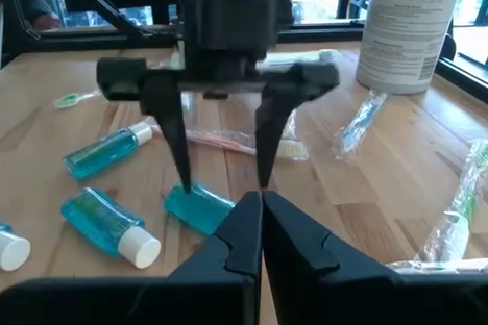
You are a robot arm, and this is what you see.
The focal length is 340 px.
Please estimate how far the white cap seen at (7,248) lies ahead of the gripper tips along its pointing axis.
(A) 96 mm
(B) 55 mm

(A)

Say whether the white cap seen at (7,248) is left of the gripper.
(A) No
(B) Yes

(B)

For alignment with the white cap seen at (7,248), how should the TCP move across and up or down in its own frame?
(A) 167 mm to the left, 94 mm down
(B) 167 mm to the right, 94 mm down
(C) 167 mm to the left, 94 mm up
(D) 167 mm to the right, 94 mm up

(A)

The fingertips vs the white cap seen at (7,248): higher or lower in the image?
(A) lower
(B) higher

(B)

